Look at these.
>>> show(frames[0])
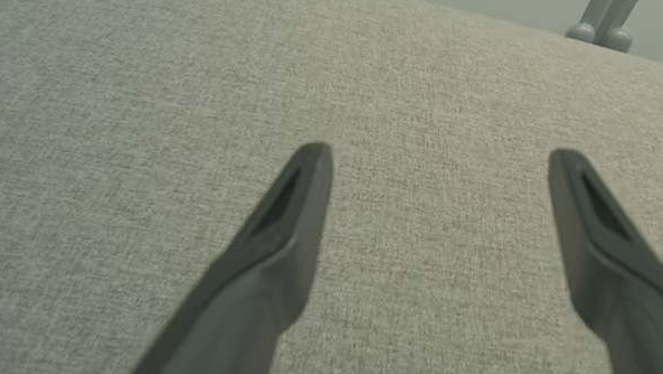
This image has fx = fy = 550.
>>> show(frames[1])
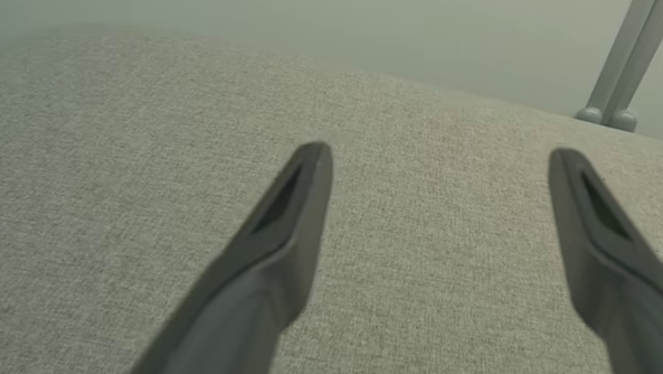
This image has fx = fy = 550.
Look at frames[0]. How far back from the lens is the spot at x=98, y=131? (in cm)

21.5

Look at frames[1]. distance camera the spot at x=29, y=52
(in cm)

38.2

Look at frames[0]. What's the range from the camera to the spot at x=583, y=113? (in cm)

27.5

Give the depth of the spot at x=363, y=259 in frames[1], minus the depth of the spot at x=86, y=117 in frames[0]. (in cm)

4.3

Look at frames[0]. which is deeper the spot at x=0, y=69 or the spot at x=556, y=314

spot at x=0, y=69

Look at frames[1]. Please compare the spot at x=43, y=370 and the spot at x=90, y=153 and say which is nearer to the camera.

spot at x=43, y=370

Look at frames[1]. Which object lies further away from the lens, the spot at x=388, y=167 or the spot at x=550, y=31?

spot at x=550, y=31

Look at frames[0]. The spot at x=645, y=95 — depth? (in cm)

30.3

